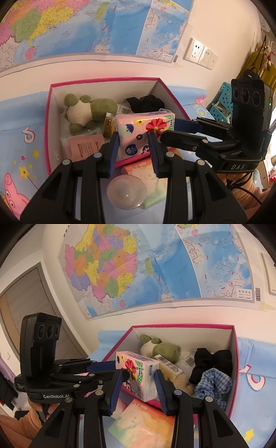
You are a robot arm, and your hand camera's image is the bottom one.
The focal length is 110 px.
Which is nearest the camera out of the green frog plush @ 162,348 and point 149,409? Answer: Point 149,409 is closer.
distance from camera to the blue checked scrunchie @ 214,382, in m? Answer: Somewhere near 0.134 metres.
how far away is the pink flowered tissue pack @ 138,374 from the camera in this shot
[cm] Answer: About 11.9 centimetres.
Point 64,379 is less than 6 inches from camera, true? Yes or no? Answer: Yes.
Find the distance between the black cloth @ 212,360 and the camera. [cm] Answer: Approximately 17.3 centimetres.
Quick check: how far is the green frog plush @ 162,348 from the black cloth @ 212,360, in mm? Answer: About 120 millimetres apart.
